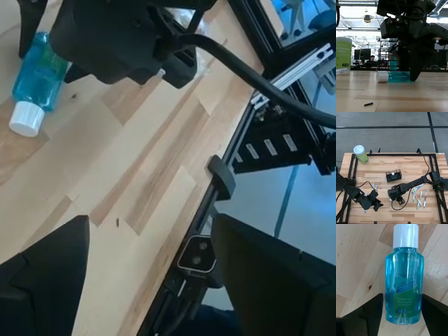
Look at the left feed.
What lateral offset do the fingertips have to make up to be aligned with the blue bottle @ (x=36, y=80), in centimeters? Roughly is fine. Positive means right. -8
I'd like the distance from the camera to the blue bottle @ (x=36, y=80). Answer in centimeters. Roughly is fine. 24
